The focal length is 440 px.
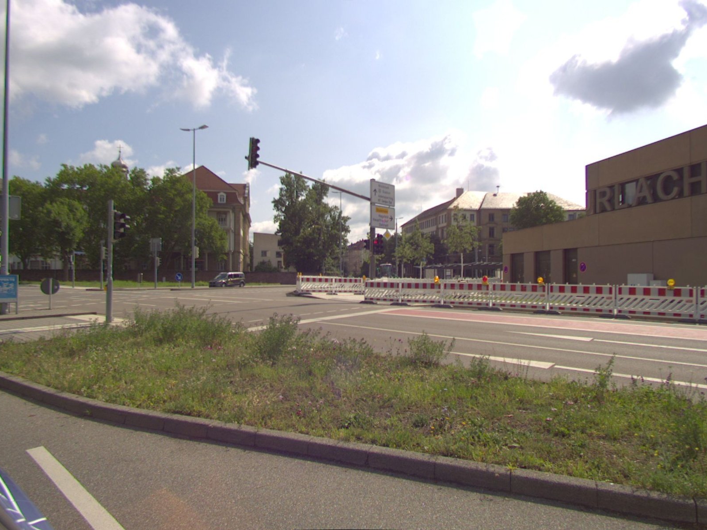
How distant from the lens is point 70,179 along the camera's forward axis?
67.9m

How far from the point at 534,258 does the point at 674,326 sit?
19.8 meters

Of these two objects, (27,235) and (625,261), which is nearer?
(625,261)

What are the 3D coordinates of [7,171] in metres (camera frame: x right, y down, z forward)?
(-11.26, -2.95, 14.28)

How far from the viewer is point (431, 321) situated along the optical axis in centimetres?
1281

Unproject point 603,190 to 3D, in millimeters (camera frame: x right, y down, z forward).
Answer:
(13833, -4012, 24489)

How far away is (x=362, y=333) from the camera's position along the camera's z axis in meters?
10.4

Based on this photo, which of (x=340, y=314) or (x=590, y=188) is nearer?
(x=340, y=314)

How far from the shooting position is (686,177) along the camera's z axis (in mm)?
19666

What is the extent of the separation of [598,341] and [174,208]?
69989 mm

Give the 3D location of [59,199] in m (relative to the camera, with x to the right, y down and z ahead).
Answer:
(-45.22, -9.75, 67.59)

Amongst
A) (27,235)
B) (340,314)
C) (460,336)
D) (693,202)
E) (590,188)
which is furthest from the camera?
(27,235)

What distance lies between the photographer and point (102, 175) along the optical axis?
71227 millimetres

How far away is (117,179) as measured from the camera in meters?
69.4

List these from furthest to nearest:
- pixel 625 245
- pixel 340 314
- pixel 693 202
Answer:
1. pixel 625 245
2. pixel 693 202
3. pixel 340 314

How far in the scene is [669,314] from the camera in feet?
45.5

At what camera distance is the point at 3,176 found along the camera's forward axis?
14.1 metres

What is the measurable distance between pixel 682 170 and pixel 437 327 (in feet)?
53.7

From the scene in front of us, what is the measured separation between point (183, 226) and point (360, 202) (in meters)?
55.2

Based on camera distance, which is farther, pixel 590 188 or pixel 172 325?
pixel 590 188

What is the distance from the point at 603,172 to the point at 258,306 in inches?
785

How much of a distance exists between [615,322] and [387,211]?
1307 centimetres

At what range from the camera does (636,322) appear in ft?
40.7
